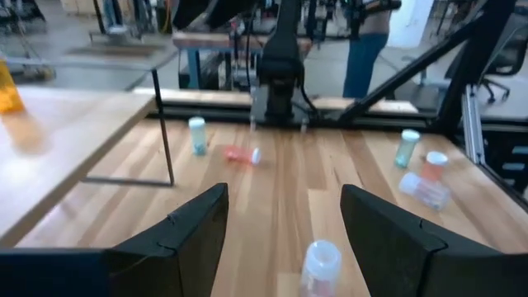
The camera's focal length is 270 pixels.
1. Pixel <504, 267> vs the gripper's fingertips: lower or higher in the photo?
Lower
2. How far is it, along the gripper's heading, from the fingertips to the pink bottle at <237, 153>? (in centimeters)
34.8 centimeters
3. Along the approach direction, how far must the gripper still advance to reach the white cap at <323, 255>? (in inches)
3.9 inches
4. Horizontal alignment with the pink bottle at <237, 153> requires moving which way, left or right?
Left
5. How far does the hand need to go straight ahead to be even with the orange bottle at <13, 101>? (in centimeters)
17.5 centimeters
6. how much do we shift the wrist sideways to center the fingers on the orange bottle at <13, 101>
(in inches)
Left: 10.6 inches
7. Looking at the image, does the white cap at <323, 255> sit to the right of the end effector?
Yes
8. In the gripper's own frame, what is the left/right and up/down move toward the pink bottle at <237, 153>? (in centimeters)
Left: 6.2 centimeters, down: 11.2 centimeters
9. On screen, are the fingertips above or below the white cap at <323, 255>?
Above
